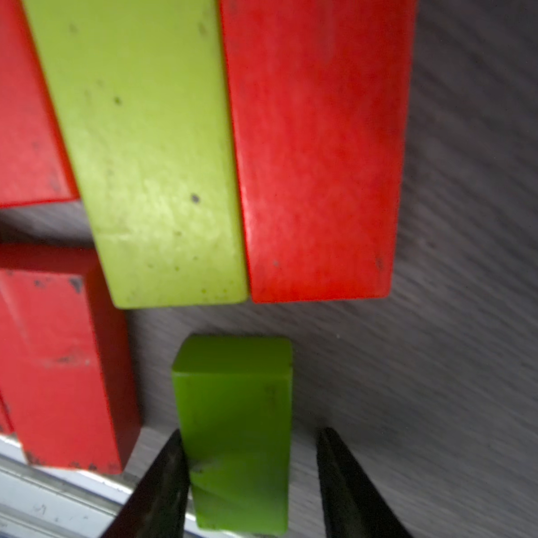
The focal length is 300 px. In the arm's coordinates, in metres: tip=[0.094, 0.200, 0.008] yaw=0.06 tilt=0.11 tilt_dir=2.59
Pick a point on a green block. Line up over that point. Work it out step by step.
Green block: at (233, 410)
Spot straight below the gripper: (262, 443)
Offset right in the picture ≈ -0.007 m
Offset up in the picture ≈ 0.023 m
Picture right, in the arm's axes = (cos(yaw), sin(yaw)) = (cos(0.06), sin(0.06)) = (0.998, 0.060)
Picture up, in the arm's axes = (-sin(yaw), cos(yaw)) = (-0.060, 0.998)
Move = offset right × picture right + offset up × picture up = -0.007 × (0.998, 0.060) + 0.023 × (-0.060, 0.998) = (-0.008, 0.023) m
Target = tip + move = (0.094, 0.200) + (-0.008, 0.023) = (0.086, 0.223) m
Distance to move = √((-0.008)² + 0.023²) = 0.024 m
Lined up before the move (within 0.02 m)? 0.024 ≥ 0.02, so no
